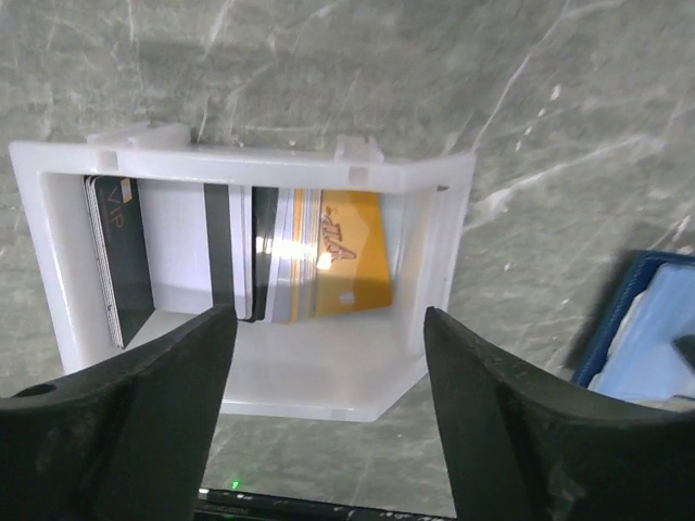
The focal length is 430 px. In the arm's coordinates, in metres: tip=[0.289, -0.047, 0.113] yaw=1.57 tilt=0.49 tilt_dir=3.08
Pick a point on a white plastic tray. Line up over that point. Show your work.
White plastic tray: at (337, 368)
Where the gripper would land: (346, 233)
Gap right in the picture: about -0.006 m
Gap up in the picture: about -0.059 m
Picture right, in the arm's axes = (cos(yaw), sin(yaw)) = (cos(1.57), sin(1.57)) = (0.001, 1.000)
Picture up, in the arm's axes = (-sin(yaw), cos(yaw)) = (-1.000, 0.001)
Move = gap right * picture right + gap up * picture up = -0.006 * (0.001, 1.000) + (-0.059) * (-1.000, 0.001) = (0.059, -0.006) m
Goal = tip + move = (0.289, -0.047) + (0.059, -0.006) = (0.348, -0.053) m
Length of the move = sqrt(0.059^2 + (-0.006)^2) = 0.059 m
Lined up to begin with (within 0.02 m)? 0.059 >= 0.02, so no
